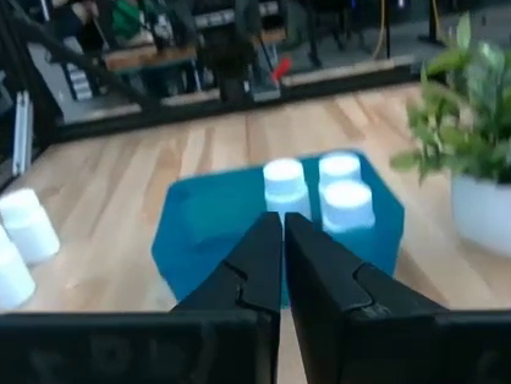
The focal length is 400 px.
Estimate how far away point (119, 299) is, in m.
0.351
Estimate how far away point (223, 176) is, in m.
0.389
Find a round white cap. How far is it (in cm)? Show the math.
Position in the image: (283, 171)
Edges: (264, 178), (304, 175)
Apparent span = √((304 − 264)² + (178 − 175)²) = 40 px
Actual span ≈ 3.5 cm
Depth = focal length × actual span / apparent span = 400 × 3.5 / 40 = 35.0 cm
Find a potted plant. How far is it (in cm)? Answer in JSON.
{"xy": [500, 132], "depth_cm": 27.8}
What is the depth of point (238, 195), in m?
0.396
